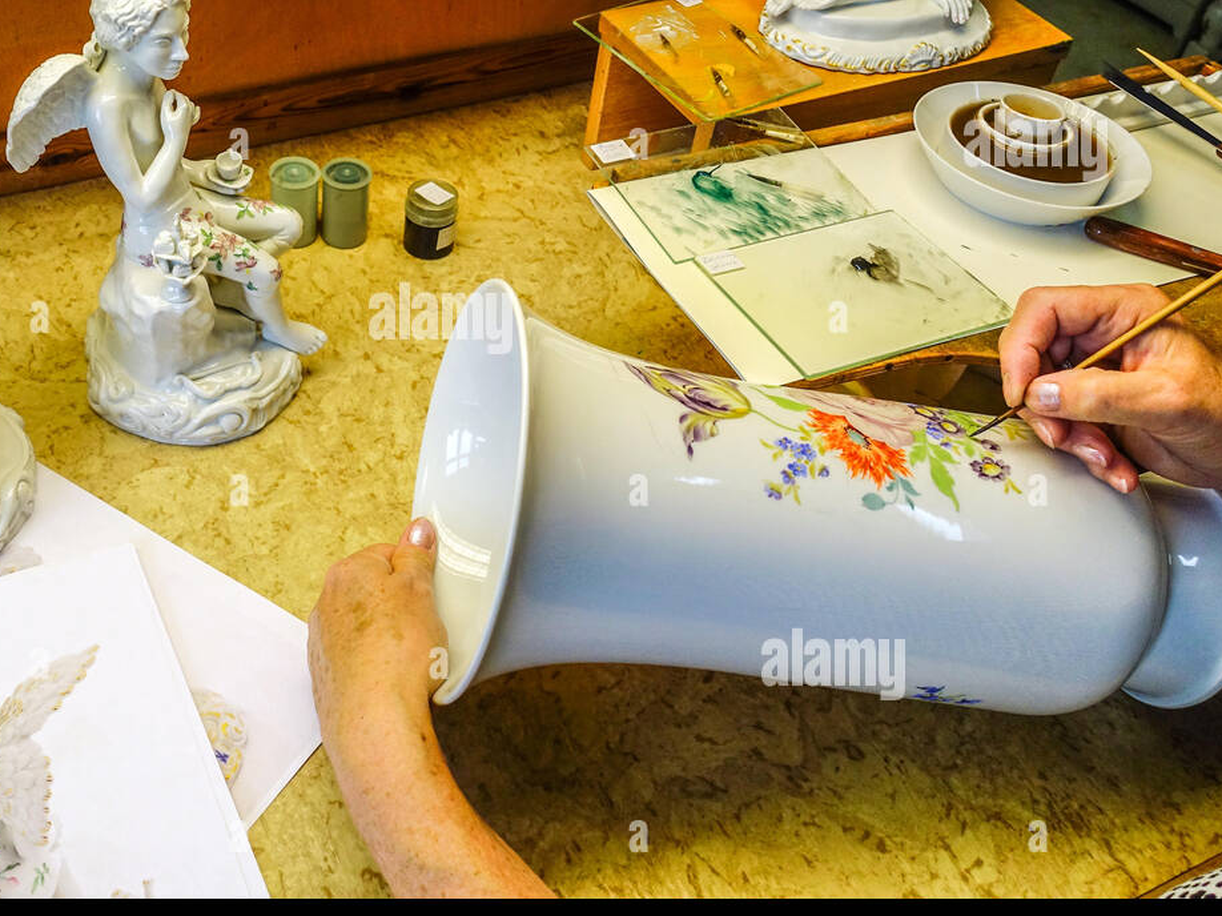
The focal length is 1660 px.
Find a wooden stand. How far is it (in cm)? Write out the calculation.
Position in the image: (837, 89)
Endpoints: (591, 103), (1069, 44)
Size in the image = sqrt((1069 - 591)**2 + (103 - 44)**2) = 482 px
True size ~ 31.0 cm
Depth = focal length * true size / size in the image = 1660 * 31.0 / 482 = 106.8 cm
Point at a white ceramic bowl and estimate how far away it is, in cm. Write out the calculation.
Position in the image: (1004, 183)
Endpoints: (915, 133), (1142, 193)
Size in the image = sqrt((1142 - 915)**2 + (193 - 133)**2) = 235 px
True size ~ 12.5 cm
Depth = focal length * true size / size in the image = 1660 * 12.5 / 235 = 88.3 cm
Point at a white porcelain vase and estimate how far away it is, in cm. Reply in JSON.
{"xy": [802, 538], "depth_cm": 63.7}
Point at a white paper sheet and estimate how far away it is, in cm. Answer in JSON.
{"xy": [55, 533], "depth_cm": 83.4}
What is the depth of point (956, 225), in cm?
88.6
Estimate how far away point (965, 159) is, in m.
0.889
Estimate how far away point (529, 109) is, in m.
1.198
